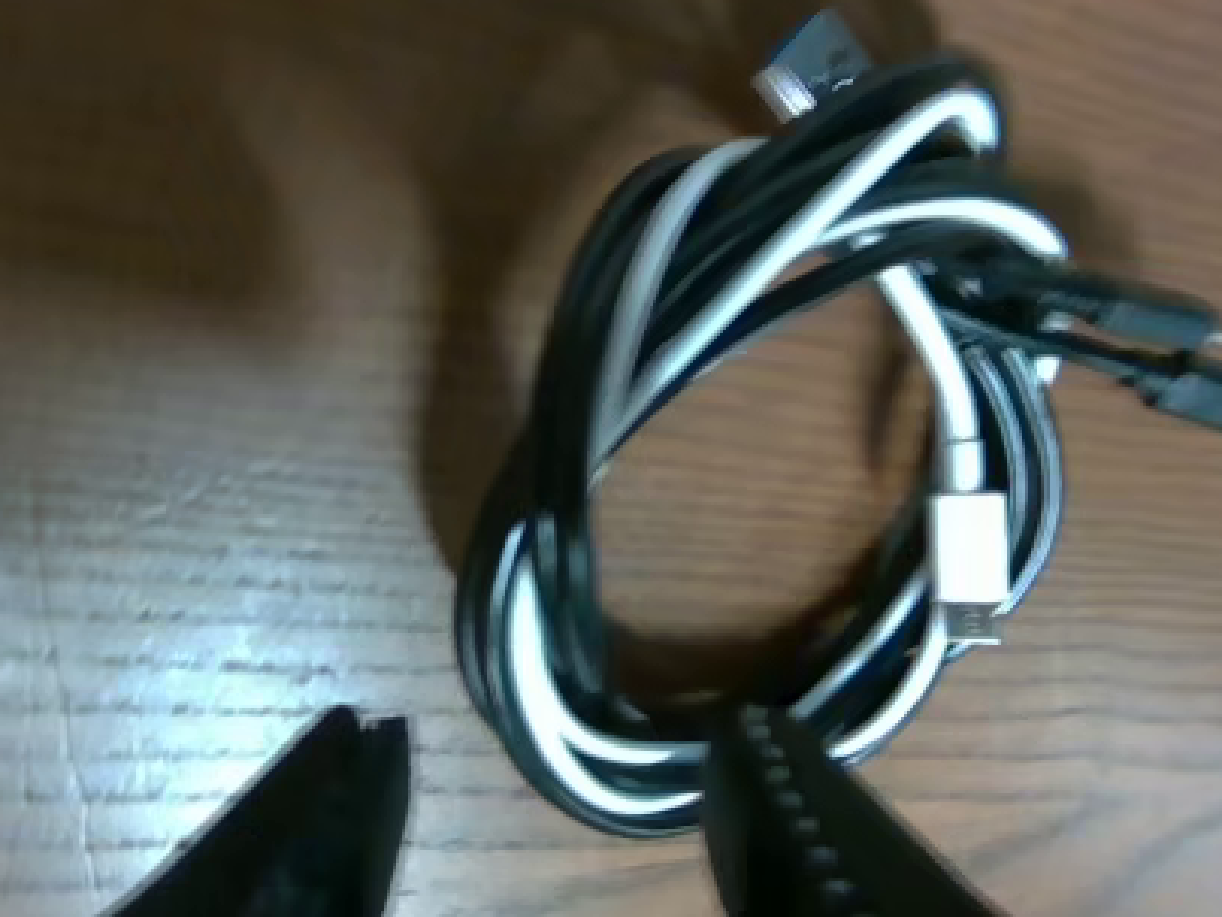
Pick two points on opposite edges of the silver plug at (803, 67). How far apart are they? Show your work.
Physical size ≈ 1.4 cm
Endpoints: (762, 97), (851, 35)
Apparent size = √((851 - 762)² + (97 - 35)²) = 108 px
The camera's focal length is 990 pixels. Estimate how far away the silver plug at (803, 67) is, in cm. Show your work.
Distance = focal length × physical size / apparent size = 990 × 1.4 / 108 = 12.8 cm
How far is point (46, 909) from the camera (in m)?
0.142
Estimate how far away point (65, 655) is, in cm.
13.2
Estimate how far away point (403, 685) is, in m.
0.154
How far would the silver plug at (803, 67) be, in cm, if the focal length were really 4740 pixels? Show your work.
Distance = focal length × physical size / apparent size = 4740 × 1.4 / 108 = 61.4 cm
